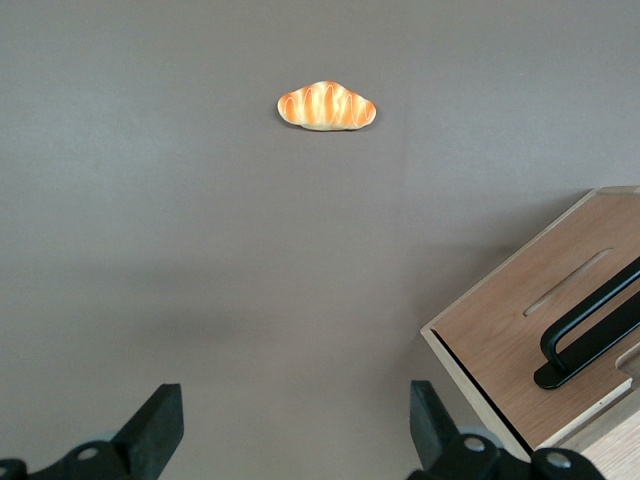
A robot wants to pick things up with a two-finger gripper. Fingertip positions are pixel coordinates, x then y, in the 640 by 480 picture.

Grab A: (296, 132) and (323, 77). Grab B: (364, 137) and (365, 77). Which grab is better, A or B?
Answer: A

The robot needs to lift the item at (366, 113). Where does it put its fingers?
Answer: [[326, 77], [327, 138]]

